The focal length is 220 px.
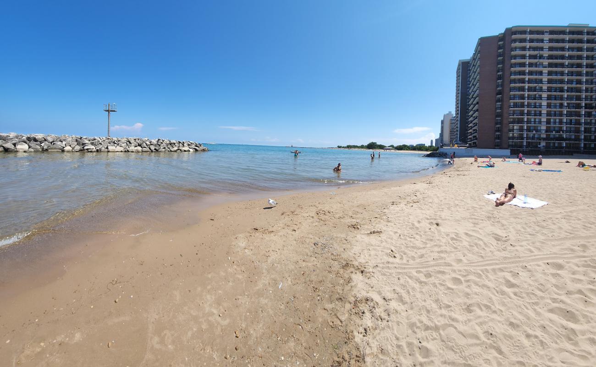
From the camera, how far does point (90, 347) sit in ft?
9.73

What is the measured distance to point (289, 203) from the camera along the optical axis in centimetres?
1033

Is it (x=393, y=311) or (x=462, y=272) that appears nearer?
(x=393, y=311)

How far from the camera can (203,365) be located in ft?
9.32

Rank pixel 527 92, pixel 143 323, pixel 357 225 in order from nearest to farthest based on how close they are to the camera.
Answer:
pixel 143 323
pixel 357 225
pixel 527 92

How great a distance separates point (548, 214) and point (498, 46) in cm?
9415

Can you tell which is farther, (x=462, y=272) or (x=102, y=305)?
(x=462, y=272)

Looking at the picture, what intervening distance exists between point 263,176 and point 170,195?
8.76 m

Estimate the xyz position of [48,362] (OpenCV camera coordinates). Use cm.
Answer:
(-306, 219, 274)

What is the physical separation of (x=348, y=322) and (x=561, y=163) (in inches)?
1794

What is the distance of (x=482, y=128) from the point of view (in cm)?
6900

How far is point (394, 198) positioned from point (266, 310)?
888 centimetres

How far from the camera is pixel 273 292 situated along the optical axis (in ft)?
13.4

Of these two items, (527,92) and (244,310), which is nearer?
(244,310)

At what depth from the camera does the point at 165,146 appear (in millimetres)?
52938

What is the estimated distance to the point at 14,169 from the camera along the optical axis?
56.1 feet

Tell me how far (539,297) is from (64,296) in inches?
312

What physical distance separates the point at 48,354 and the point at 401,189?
1417 centimetres

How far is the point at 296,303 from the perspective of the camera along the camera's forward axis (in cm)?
383

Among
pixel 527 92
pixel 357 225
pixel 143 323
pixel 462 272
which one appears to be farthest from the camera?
pixel 527 92

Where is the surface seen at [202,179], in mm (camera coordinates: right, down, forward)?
(-6904, -283, 16203)

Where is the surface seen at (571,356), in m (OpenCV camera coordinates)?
(3.32, 2.09, 2.71)

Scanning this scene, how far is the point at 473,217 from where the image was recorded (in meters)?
7.16
